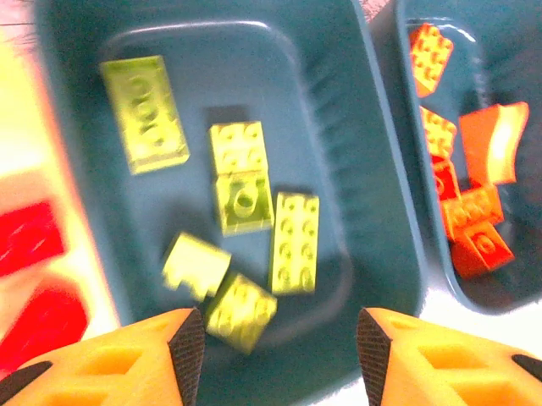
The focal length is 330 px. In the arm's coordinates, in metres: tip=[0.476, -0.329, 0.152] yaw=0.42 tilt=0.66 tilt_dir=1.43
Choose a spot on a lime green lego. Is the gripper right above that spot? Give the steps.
Lime green lego: pixel (138, 86)
Where the gripper would land: (213, 281)
Gap right in the image ≈ -0.042 m
Gap up in the image ≈ 0.112 m
Image right, in the arm's axes = (cos(yaw), sin(yaw)) = (cos(0.42), sin(0.42)) = (0.913, 0.408)
Image up, in the arm's axes = (-sin(yaw), cos(yaw)) = (-0.408, 0.913)
Move = gap right × image right + gap up × image up = -0.042 × (0.913, 0.408) + 0.112 × (-0.408, 0.913) = (-0.084, 0.085) m
Target = tip + move = (0.476, -0.329) + (-0.084, 0.085) = (0.392, -0.244) m
Distance to move = √((-0.084)² + 0.085²) = 0.120 m
Lined up (within 0.02 m)? 0.120 ≥ 0.02, so no
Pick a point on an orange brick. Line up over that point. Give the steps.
Orange brick: pixel (432, 48)
Where the gripper would land: (213, 281)
Gap right in the image ≈ 0.174 m
Gap up in the image ≈ 0.171 m
Image right, in the arm's axes = (cos(yaw), sin(yaw)) = (cos(0.42), sin(0.42)) = (0.913, 0.408)
Image up, in the arm's axes = (-sin(yaw), cos(yaw)) = (-0.408, 0.913)
Move = gap right × image right + gap up × image up = 0.174 × (0.913, 0.408) + 0.171 × (-0.408, 0.913) = (0.089, 0.227) m
Target = tip + move = (0.476, -0.329) + (0.089, 0.227) = (0.565, -0.102) m
Distance to move = √(0.089² + 0.227²) = 0.244 m
Lined up before moving (within 0.02 m)? 0.244 ≥ 0.02, so no
